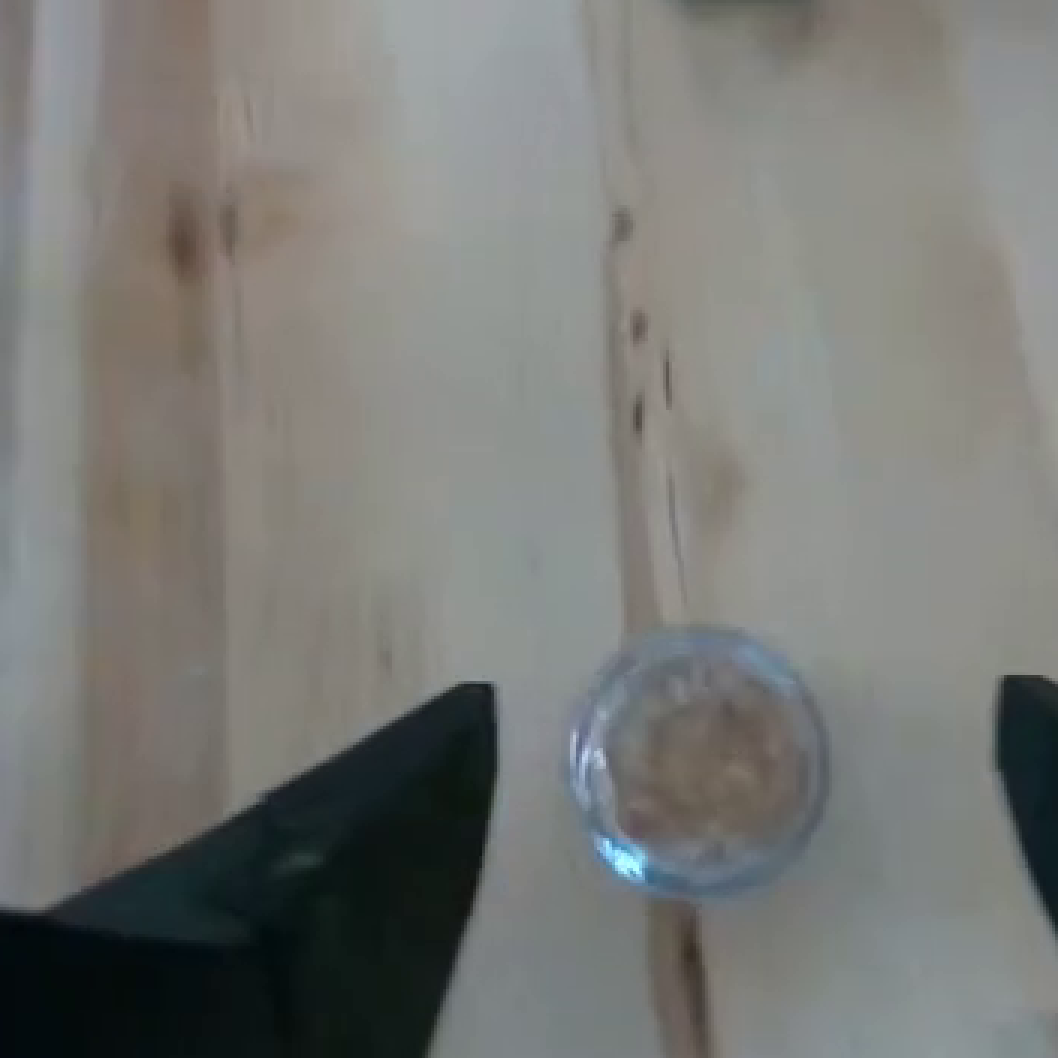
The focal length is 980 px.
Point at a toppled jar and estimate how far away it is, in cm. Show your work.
Position in the image: (697, 752)
Edge pixels: (696, 628), (696, 896)
Size in the image = 896 - 628 = 268 px
Real size ≈ 5.3 cm
Distance from the camera = focal length * real size / size in the image = 980 * 5.3 / 268 = 19.4 cm
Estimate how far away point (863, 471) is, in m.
0.22
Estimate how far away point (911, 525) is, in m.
0.21
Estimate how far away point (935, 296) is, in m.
0.23
